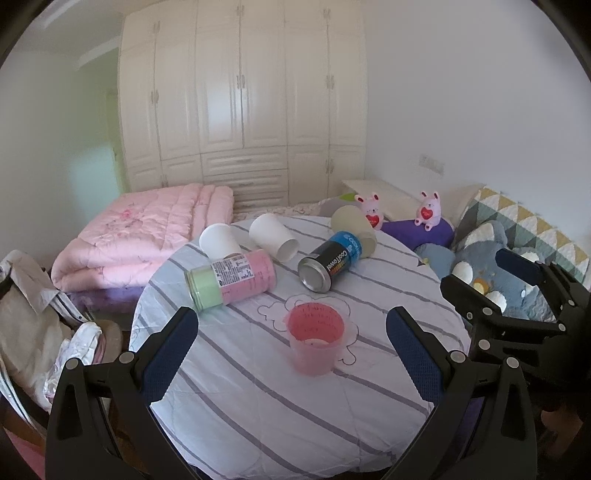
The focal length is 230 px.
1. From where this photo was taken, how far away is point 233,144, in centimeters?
Its depth is about 184.1 centimeters.
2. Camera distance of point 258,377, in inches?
Roughly 8.9 inches.
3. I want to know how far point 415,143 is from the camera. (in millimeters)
That's 1329 millimeters.
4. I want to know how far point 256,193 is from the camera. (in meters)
It's about 2.093 meters away.
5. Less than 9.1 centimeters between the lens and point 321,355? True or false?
False.
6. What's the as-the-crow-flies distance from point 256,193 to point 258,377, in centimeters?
Close to 198.6 centimeters.
